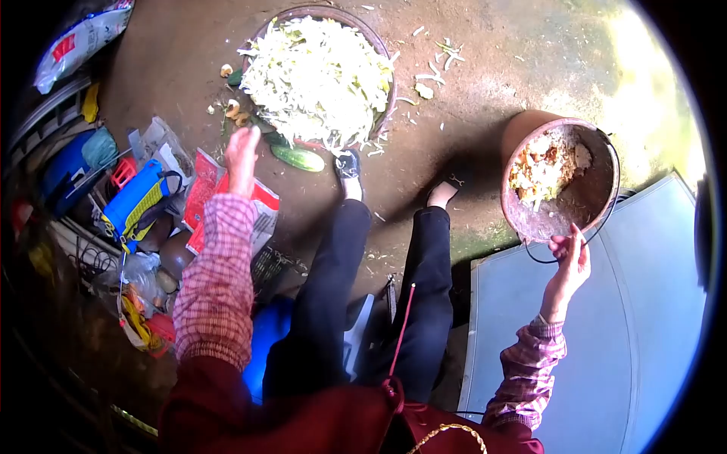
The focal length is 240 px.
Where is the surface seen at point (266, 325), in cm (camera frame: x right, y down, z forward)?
(-54.2, 56.7, 129.5)

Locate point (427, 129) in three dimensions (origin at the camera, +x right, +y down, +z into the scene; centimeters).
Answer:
(21.0, -30.1, 61.0)

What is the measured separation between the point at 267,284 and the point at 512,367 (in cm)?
126.9

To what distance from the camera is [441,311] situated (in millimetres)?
437

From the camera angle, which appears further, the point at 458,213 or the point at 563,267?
the point at 458,213

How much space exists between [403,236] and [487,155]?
48.0 cm

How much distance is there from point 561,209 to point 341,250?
0.629 meters

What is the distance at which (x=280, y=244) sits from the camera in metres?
1.244

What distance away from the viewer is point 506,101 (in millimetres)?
453

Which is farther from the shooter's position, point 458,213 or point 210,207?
point 458,213

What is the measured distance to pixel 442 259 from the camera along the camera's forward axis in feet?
1.751

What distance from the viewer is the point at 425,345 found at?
415mm

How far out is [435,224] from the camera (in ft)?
1.999

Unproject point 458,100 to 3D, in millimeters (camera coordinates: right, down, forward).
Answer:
(280, -359, 511)

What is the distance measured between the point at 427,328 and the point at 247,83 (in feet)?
1.978

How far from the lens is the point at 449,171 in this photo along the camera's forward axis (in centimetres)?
68.0

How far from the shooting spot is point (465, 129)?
0.561 meters

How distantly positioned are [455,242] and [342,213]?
0.467 m

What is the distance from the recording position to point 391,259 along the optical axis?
1.070 metres

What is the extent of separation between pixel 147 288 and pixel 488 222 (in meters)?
1.876
